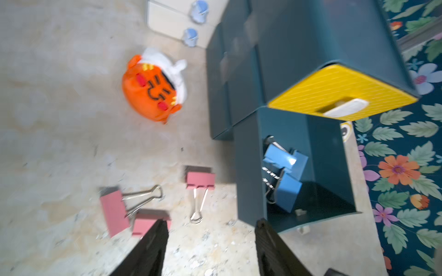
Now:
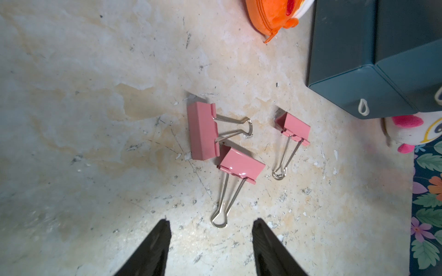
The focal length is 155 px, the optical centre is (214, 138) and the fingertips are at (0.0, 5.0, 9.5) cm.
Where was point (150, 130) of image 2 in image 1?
[71, 225]
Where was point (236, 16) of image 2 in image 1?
[135, 116]
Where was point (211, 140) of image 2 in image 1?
[121, 217]
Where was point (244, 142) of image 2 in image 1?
[158, 205]
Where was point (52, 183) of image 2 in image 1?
out of view
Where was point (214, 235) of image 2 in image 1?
out of view
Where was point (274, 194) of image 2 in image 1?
[196, 237]
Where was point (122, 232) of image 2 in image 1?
out of view
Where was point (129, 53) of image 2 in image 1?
[48, 179]
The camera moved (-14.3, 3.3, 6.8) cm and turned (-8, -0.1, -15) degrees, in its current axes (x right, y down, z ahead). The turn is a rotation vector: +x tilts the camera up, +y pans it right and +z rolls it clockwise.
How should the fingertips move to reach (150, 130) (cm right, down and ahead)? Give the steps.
In image 1: (71, 225)
Lens distortion: small
With the camera's turn undone = (71, 225) rotated by (8, 0.1, 15) degrees = (64, 162)
Parallax in x = 64 - 150 = -86 px
Pixels from centre = 64 - 214 = -150 px
Depth = (focal length × move right - pixels from centre × move ahead) / parallax = (155 × (-14.3) - (-150) × 6.8) / (-86) = (-2216.5 - (-1020)) / (-86) = -1196.5 / (-86) = 13.9 cm
Right of the camera = (x - centre x) × depth / focal length = (150 - 214) × 13.9 / 155 = -5.7 cm
Down from the camera = (y - centre y) × depth / focal length = (130 - 138) × 13.9 / 155 = -0.7 cm
Offset = (right, down, depth) - fingertips = (-5.7, -0.7, 13.9) - (0.0, 5.0, 9.5) = (-5.7, -5.7, 4.4) cm
Would closing now pinch that exact spot? no
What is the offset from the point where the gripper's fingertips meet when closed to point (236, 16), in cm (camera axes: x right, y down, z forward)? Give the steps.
In image 1: (135, 116)
Lens distortion: small
With the camera's turn undone = (135, 116) rotated by (8, 0.1, 15) degrees = (144, 73)
Parallax in x = 144 - 236 = -92 px
Pixels from centre = 144 - 214 = -70 px
Depth = (focal length × move right - pixels from centre × move ahead) / parallax = (155 × (-14.3) - (-70) × 6.8) / (-92) = (-2216.5 - (-476)) / (-92) = -1740.5 / (-92) = 18.9 cm
Right of the camera ≈ 2.8 cm
Down from the camera ≈ -14.0 cm
Offset = (right, down, depth) - fingertips = (2.8, -14.0, 18.9) - (0.0, 5.0, 9.5) = (2.8, -19.0, 9.4) cm
Would closing now pinch that exact spot? no
